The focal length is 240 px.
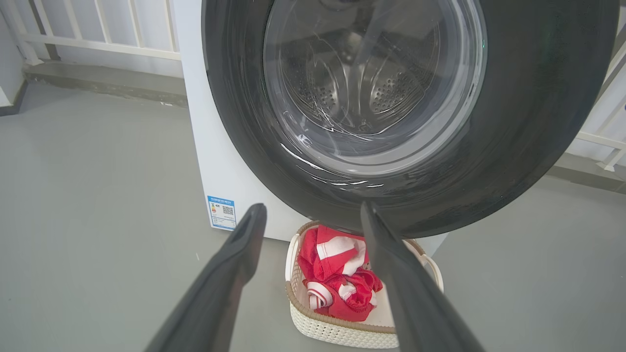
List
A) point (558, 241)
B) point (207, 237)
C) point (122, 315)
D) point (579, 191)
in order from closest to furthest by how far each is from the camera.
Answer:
point (122, 315), point (207, 237), point (558, 241), point (579, 191)

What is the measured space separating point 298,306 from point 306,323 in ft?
0.24

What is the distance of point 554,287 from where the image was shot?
0.73 m

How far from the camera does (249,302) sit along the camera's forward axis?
0.51 metres

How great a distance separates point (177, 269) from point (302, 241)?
0.966 ft

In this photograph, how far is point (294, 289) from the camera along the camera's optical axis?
44.2 cm

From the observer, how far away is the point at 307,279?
0.50 metres

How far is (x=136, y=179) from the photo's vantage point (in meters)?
0.69

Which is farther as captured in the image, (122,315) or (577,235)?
(577,235)

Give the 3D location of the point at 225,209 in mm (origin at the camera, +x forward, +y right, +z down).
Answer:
(583, -218, 57)

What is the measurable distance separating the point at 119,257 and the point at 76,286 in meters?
0.09

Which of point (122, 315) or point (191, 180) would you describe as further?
point (191, 180)

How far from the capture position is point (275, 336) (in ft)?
1.55

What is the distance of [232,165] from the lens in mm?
509

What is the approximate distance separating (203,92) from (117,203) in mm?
440

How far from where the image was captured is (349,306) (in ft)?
1.53

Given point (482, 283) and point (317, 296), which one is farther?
point (482, 283)

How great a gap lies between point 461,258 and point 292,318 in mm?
578

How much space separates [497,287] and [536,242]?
385mm

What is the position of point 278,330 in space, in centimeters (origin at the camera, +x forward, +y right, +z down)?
(48.1, -7.4, 29.7)

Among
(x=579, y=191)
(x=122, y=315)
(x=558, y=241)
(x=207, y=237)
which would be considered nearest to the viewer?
(x=122, y=315)

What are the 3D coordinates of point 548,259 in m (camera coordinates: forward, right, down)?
(0.819, 0.849, 0.269)

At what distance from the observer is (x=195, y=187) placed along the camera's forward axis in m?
0.72
